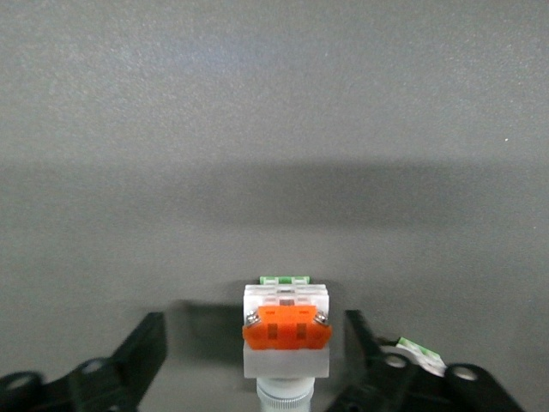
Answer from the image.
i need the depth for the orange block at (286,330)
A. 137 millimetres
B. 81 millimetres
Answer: A
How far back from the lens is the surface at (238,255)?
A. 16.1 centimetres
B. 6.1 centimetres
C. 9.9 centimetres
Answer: A
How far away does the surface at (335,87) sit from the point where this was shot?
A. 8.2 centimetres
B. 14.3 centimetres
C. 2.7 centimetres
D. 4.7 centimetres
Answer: B
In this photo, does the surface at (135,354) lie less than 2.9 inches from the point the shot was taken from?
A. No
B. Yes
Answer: A
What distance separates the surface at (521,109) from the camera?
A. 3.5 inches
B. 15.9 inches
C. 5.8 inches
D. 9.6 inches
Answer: C
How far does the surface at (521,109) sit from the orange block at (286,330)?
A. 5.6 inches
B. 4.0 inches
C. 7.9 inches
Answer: A
